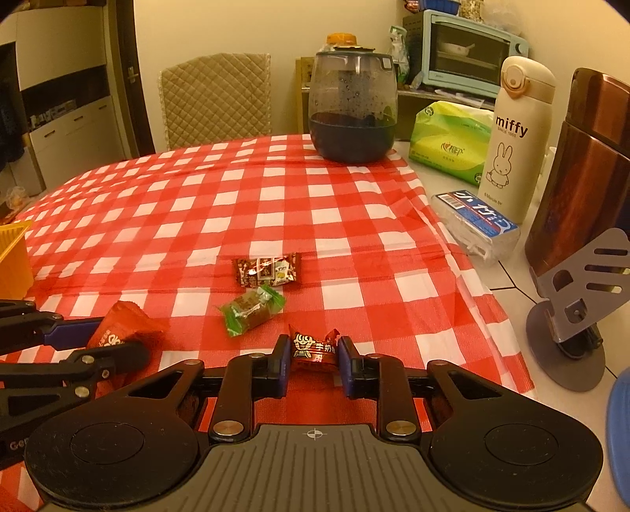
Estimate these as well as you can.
Q1. How far is the spot at [227, 391] from me, looking through this camera? Use a full sentence.
A1. The depth of the spot at [227, 391] is 7.2 cm.

Q2. Between the spot at [408, 291] and the spot at [311, 232], which is further from where the shot was taken? Use a full sentence.
A2. When the spot at [311, 232] and the spot at [408, 291] are compared by camera distance, the farther is the spot at [311, 232].

Q3. what is distance of the spot at [180, 158] to the camera
Use a full sentence.
A3. The camera sees the spot at [180, 158] at a depth of 45.3 cm.

Q4. is the spot at [132, 313] closer than 30 cm to the camera
Reply YES or NO.
A4. YES

Q5. How far is the spot at [342, 241] from me, looking through this camera? Use a full sentence.
A5. The distance from the camera to the spot at [342, 241] comes out to 25.0 cm.

Q6. Say how far the spot at [180, 158] is from the spot at [430, 373]. Use a full sentence.
A6. The estimated distance from the spot at [430, 373] to the spot at [180, 158] is 51.6 cm.

Q7. What's the z-distance of the spot at [430, 373] from the camera? Use a full sentence.
A7. The distance from the camera to the spot at [430, 373] comes out to 8.3 cm.

Q8. Kindly provide the distance between the spot at [408, 291] and the spot at [342, 241]. Use a full sentence.
A8. A string stretched from the spot at [408, 291] to the spot at [342, 241] would measure 7.5 cm.

